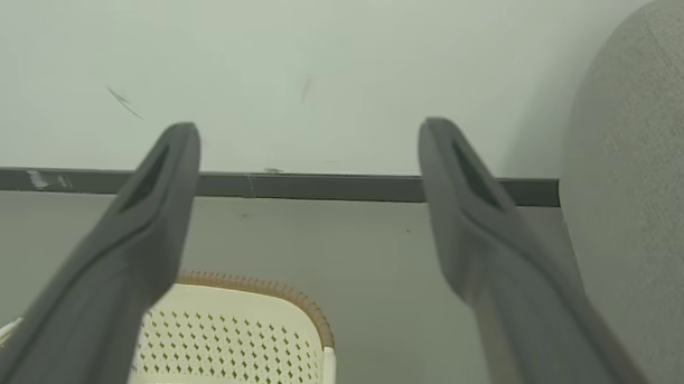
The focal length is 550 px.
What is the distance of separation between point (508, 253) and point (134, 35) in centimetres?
61.2

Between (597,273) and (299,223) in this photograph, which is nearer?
(597,273)

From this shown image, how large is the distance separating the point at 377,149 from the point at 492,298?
1.991 ft

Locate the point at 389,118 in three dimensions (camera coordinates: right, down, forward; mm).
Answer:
(54, -86, 644)

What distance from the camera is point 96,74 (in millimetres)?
648

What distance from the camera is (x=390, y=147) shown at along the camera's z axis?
0.68 metres

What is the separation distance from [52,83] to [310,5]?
367mm

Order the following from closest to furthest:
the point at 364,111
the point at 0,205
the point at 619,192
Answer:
the point at 619,192
the point at 364,111
the point at 0,205

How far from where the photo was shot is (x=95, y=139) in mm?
729

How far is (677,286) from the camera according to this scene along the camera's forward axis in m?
0.33

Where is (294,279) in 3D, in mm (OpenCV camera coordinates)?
(-57, 103, 672)

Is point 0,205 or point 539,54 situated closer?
point 539,54

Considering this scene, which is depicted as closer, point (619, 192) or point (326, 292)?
point (619, 192)

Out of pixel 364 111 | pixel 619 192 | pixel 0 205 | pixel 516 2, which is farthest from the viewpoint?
pixel 0 205

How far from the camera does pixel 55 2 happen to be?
0.58 metres

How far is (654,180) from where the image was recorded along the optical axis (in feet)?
1.21

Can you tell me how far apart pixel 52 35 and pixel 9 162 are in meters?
0.27

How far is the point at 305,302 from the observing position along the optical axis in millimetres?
468

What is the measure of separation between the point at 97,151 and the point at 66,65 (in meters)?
0.14

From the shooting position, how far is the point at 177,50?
2.005ft

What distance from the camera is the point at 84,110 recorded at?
0.69 m

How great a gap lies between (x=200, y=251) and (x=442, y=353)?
315 mm

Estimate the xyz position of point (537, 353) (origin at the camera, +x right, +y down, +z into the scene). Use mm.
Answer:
(23, 19, 71)
